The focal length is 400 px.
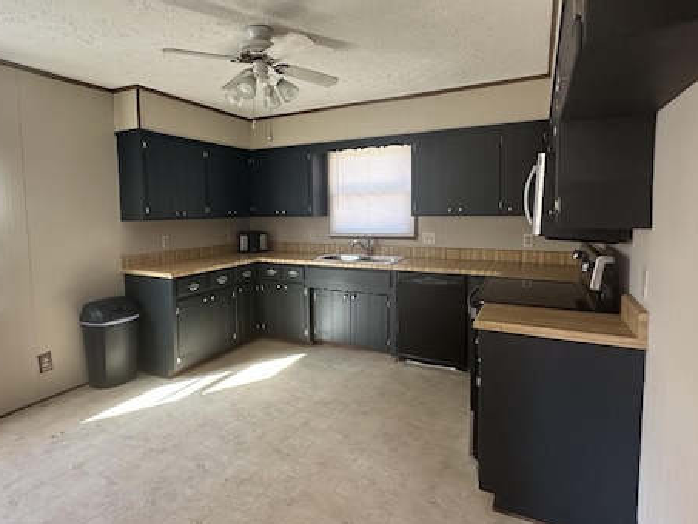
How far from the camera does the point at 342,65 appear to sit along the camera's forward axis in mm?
2935

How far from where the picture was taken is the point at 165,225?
13.5 feet

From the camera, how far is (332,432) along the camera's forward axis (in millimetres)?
2723

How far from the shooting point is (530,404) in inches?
76.0

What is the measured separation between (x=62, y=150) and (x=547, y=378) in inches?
147

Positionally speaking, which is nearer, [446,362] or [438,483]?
[438,483]

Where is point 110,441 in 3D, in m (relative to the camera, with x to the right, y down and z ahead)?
(-1.55, 1.14, 2.63)

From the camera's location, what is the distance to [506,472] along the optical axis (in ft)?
6.65

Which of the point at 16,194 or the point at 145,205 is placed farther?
the point at 145,205

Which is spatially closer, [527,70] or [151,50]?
[151,50]

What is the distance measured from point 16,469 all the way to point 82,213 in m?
1.92

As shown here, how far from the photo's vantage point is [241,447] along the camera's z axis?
8.37ft

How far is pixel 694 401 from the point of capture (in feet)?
3.91

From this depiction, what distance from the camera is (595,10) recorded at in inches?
31.2

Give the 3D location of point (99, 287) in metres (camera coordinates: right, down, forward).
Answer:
(-2.22, 0.21, 3.51)

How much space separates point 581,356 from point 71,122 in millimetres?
3907

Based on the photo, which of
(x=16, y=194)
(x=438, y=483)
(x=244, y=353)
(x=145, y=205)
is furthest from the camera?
(x=244, y=353)

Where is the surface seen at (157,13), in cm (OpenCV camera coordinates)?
(-103, -134, 203)

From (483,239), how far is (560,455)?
2.39m

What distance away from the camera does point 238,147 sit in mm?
4598

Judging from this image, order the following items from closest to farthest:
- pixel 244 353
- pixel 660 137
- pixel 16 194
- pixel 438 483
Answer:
1. pixel 660 137
2. pixel 438 483
3. pixel 16 194
4. pixel 244 353

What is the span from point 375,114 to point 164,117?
6.79 ft

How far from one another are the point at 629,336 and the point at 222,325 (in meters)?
3.38
